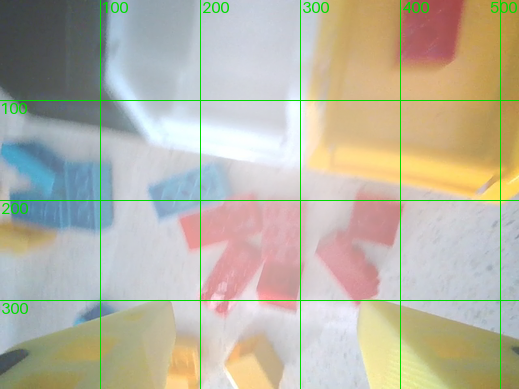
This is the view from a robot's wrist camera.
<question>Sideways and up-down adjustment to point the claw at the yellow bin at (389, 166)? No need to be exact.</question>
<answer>right: 76 millimetres, then up: 4 millimetres</answer>
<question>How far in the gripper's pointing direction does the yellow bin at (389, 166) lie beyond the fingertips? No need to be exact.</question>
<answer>113 millimetres</answer>
